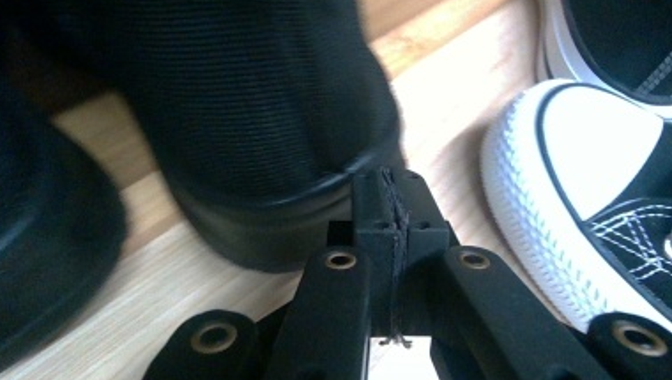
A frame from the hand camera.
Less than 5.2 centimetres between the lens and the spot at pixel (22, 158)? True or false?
False
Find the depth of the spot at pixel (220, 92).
10.5 centimetres
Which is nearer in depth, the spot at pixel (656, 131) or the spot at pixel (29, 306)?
The spot at pixel (29, 306)
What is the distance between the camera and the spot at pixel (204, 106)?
10.8 centimetres
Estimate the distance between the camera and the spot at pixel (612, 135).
13.4 centimetres
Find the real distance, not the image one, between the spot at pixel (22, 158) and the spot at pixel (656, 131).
20.2 centimetres
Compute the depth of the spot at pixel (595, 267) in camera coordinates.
12.4 centimetres
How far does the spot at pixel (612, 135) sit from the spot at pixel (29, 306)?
19.1 centimetres
